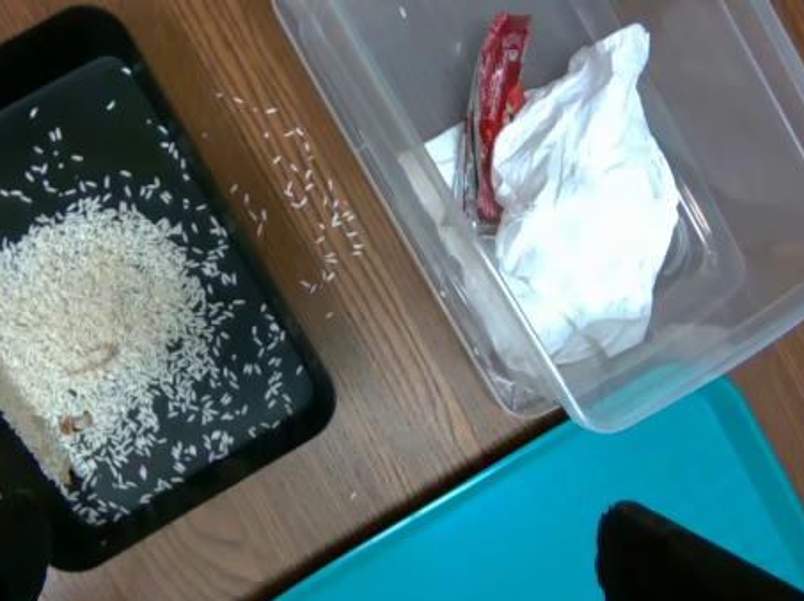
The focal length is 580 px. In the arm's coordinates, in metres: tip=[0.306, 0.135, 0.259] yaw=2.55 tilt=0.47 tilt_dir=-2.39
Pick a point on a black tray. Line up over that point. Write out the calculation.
Black tray: at (66, 68)
Going straight down, the gripper lands at: (278, 377)
Gap right in the image ≈ -0.127 m
Gap up in the image ≈ 0.184 m
Image right, in the arm's axes = (cos(yaw), sin(yaw)) = (cos(2.55), sin(2.55)) = (-0.830, 0.558)
Image up, in the arm's axes = (-sin(yaw), cos(yaw)) = (-0.558, -0.830)
Move = gap right * image right + gap up * image up = -0.127 * (-0.830, 0.558) + 0.184 * (-0.558, -0.830) = (0.003, -0.224) m
Goal = tip + move = (0.306, 0.135) + (0.003, -0.224) = (0.309, -0.089) m
Distance to move = sqrt(0.003^2 + (-0.224)^2) = 0.224 m
Lined up already (within 0.02 m)? 0.224 >= 0.02, so no
